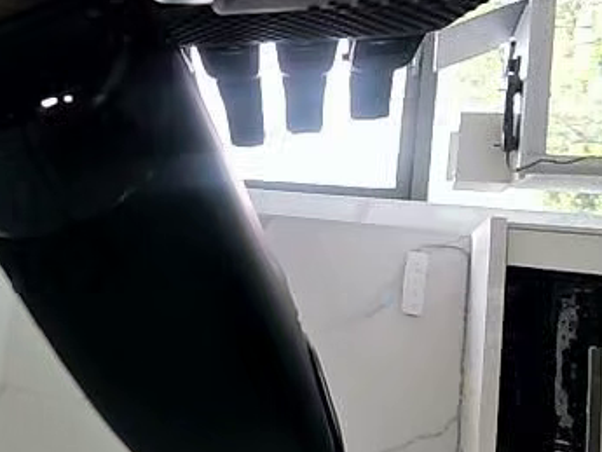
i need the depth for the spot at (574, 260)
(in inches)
53.8 in
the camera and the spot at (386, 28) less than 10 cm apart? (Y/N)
Y
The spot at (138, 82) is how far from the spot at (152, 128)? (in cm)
0.6 cm
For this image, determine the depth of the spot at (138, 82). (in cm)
5.7 cm
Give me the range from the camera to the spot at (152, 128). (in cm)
6.0 cm
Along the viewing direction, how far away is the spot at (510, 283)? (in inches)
54.5 in
